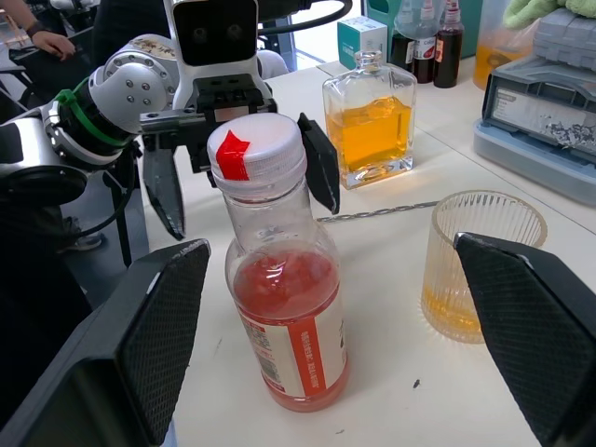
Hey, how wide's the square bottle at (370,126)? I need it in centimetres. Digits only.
9.8

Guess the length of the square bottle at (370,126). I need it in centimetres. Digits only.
14.4

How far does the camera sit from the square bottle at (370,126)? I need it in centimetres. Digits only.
39.1

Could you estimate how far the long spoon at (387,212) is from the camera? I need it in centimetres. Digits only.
39.1

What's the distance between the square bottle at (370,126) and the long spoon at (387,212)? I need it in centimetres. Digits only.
9.4

